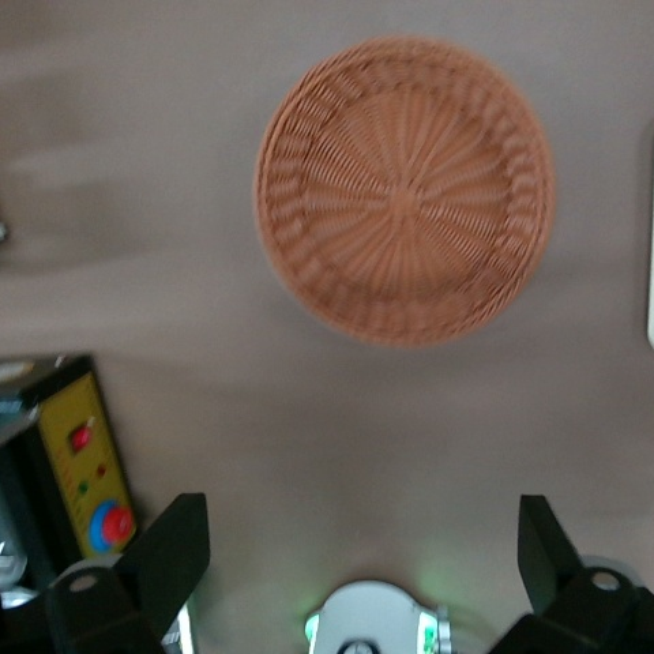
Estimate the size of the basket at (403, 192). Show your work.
Actual span ≈ 28.9 cm
Edges: (297, 84), (512, 299)
Span in pixels = √((512 - 297)² + (299 - 84)²) = 304 px
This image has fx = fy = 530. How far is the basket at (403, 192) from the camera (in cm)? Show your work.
Distance from the camera = focal length × actual span / span in pixels = 530 × 28.9 / 304 = 50.4 cm
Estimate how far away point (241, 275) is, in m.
0.604
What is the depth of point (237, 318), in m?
0.621
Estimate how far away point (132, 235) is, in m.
0.595
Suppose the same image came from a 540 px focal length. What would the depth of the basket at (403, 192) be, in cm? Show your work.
Distance from the camera = focal length × actual span / span in pixels = 540 × 28.9 / 304 = 51.3 cm
